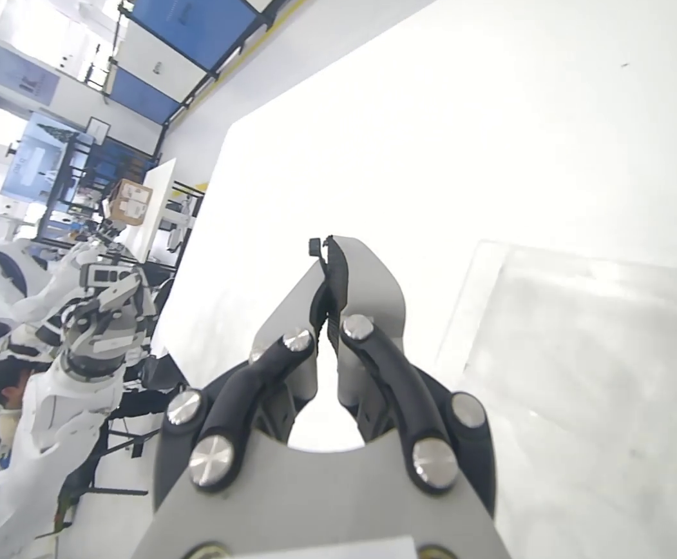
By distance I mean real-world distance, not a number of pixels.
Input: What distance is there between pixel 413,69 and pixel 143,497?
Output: 123.4 inches
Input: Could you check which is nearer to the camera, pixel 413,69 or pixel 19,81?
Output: pixel 413,69
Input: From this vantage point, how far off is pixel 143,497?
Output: 89.0 inches
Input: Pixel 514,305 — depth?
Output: 7.9 inches
